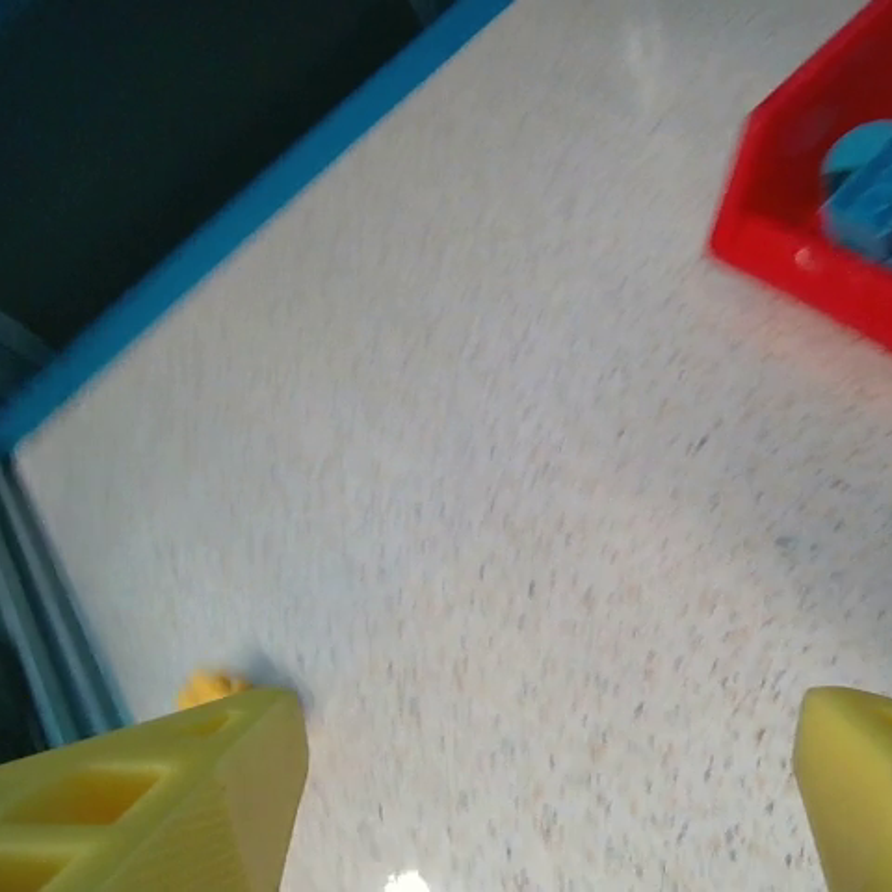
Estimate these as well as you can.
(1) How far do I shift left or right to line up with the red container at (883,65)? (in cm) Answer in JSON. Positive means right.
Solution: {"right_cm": 16.4}
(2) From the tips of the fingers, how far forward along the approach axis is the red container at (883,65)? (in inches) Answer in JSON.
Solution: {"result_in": 12.9}
